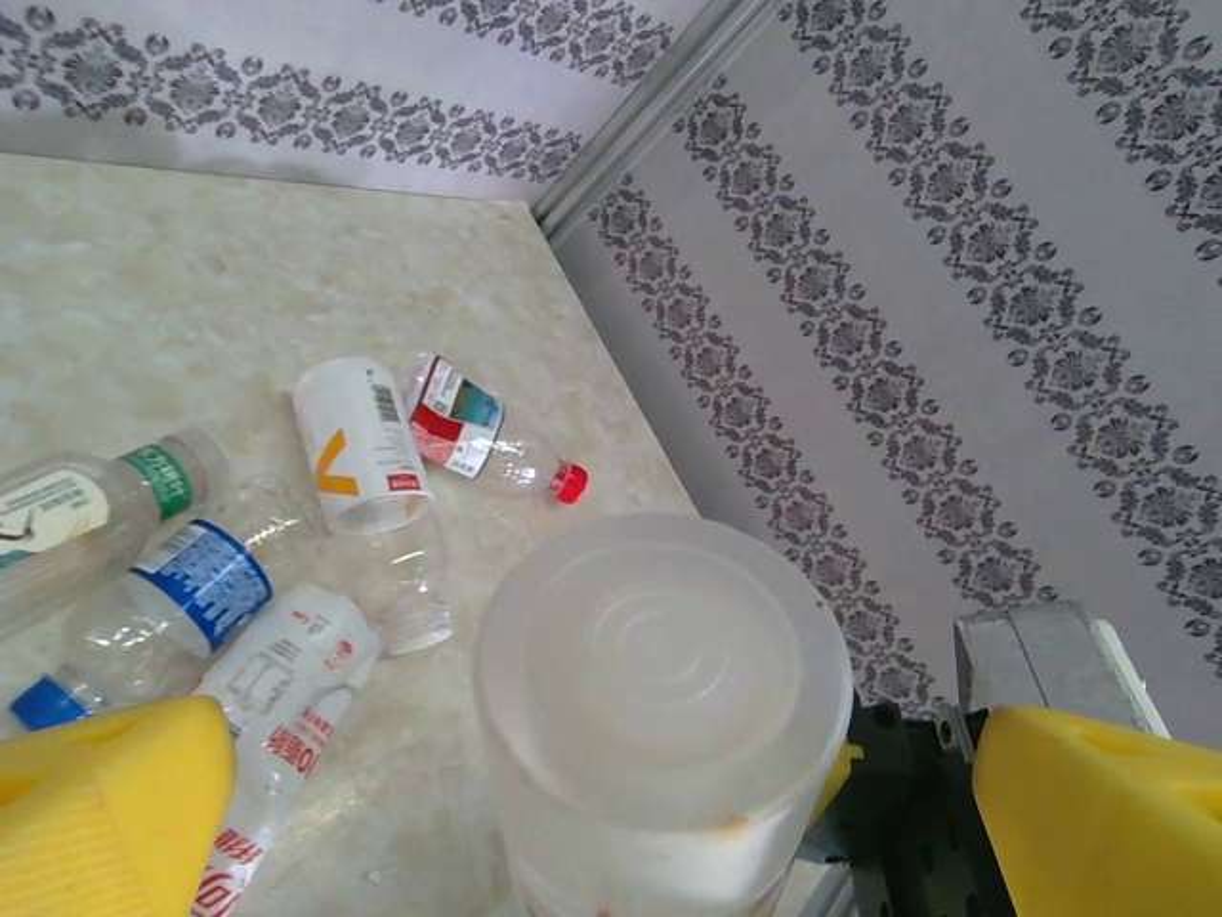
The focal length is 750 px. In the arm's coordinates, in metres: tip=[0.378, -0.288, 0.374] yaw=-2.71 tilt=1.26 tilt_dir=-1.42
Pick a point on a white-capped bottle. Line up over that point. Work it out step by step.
White-capped bottle: pixel (83, 514)
Spot straight below the gripper: below the picture
Offset right in the picture ≈ -0.064 m
Offset up in the picture ≈ 0.166 m
Picture right, in the arm's axes = (cos(yaw), sin(yaw)) = (cos(-2.71), sin(-2.71)) = (-0.908, -0.418)
Picture up, in the arm's axes = (-sin(yaw), cos(yaw)) = (0.418, -0.908)
Move = offset right × picture right + offset up × picture up = -0.064 × (-0.908, -0.418) + 0.166 × (0.418, -0.908) = (0.128, -0.124) m
Goal = tip + move = (0.378, -0.288) + (0.128, -0.124) = (0.506, -0.412) m
Distance to move = √(0.128² + (-0.124)²) = 0.178 m
Lined up before moving (within 0.02 m)? 0.178 ≥ 0.02, so no
